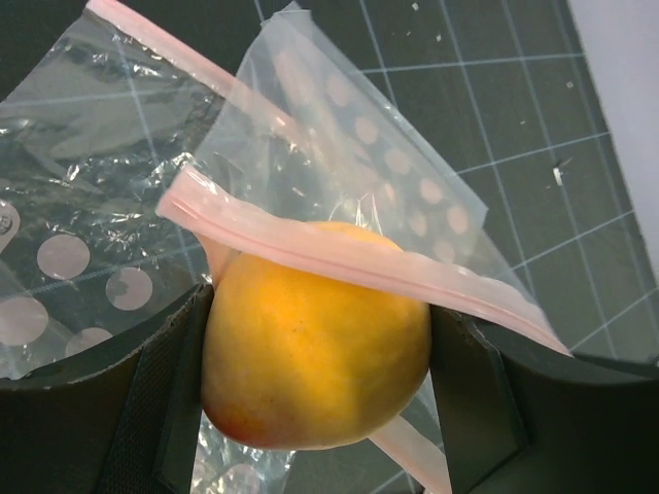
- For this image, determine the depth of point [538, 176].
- Depth: 448 millimeters.
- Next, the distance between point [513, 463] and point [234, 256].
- I get 94 millimeters.
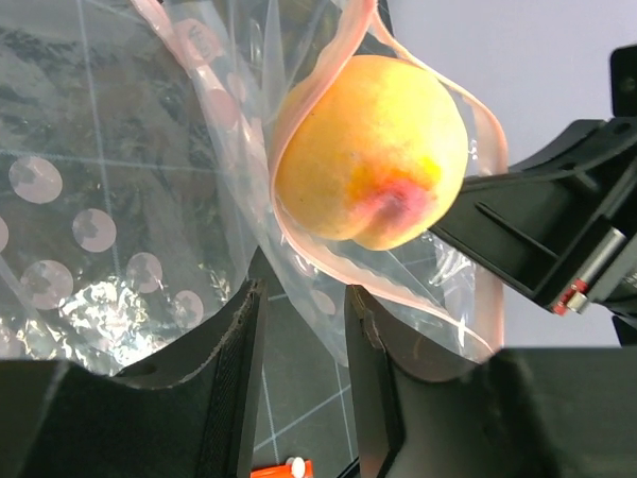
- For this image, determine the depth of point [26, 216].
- Depth: 214 millimeters.
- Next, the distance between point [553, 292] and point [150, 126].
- I get 267 millimeters.
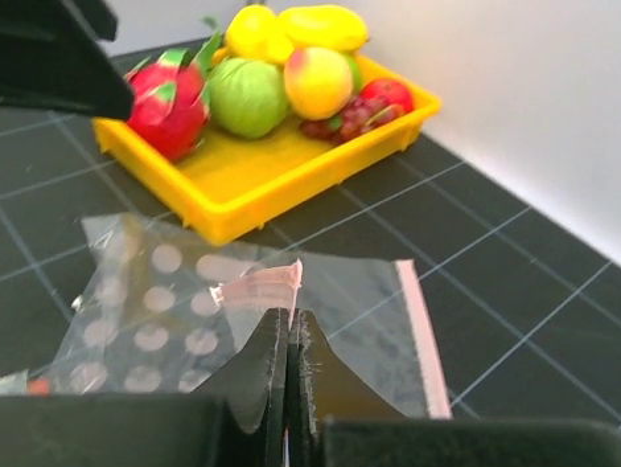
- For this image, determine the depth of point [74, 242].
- Depth: 476 millimeters.
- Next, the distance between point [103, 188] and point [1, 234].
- I get 108 millimeters.
